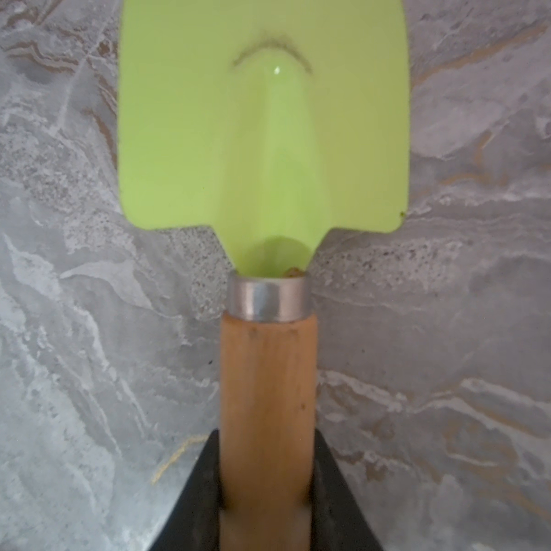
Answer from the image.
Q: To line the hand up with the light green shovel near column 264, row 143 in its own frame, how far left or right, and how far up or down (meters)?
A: Left by 0.002 m, up by 0.081 m
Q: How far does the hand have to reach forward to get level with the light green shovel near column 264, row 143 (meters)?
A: About 0.013 m
